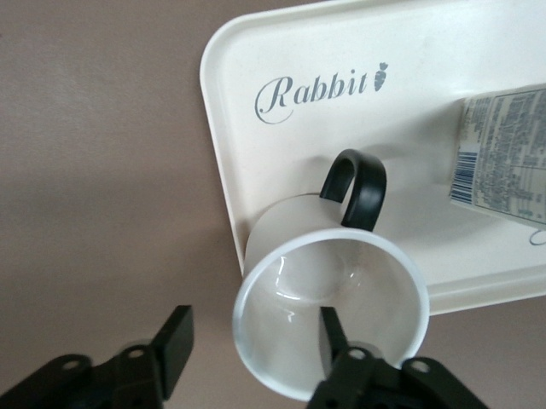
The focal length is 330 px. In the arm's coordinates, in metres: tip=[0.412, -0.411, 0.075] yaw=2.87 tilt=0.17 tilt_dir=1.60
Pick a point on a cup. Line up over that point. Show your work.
Cup: pixel (288, 319)
Where the gripper would land: (255, 328)
Offset right in the picture ≈ 0.022 m
Offset up in the picture ≈ -0.030 m (measured parallel to the ground, though from here the point appears above the landing spot)
Picture right, in the arm's axes = (cos(yaw), sin(yaw)) = (cos(2.87), sin(2.87)) = (-0.963, 0.268)
Picture up, in the arm's axes = (-sin(yaw), cos(yaw)) = (-0.268, -0.963)
Move = offset right × picture right + offset up × picture up = 0.022 × (-0.963, 0.268) + (-0.030) × (-0.268, -0.963) = (-0.013, 0.035) m
New position = tip + move = (0.412, -0.411) + (-0.013, 0.035) = (0.399, -0.376) m
Length of the move = √((-0.013)² + 0.035²) = 0.037 m
Lined up already (within 0.02 m)? 0.037 ≥ 0.02, so no
